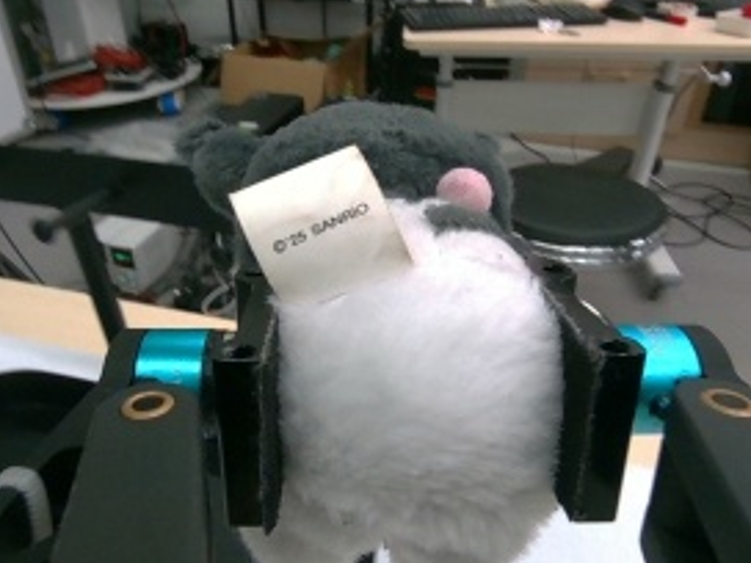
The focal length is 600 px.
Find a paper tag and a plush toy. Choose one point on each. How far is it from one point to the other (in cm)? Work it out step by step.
Paper tag: at (313, 219), depth: about 8.6 cm
Plush toy: at (421, 357), depth: about 7.7 cm
Difference across the image: about 2.3 cm
Depth difference = 8.6 - 7.7 = 0.9 cm
Straight-line distance = sqrt(difference across the image^2 + depth difference^2) = sqrt(2.3^2 + 0.9^2) = 2.5 cm
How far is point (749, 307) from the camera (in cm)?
149.1
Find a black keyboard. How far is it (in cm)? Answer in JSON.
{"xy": [423, 15], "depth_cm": 130.0}
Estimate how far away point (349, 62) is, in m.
2.454
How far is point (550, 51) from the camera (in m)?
1.156
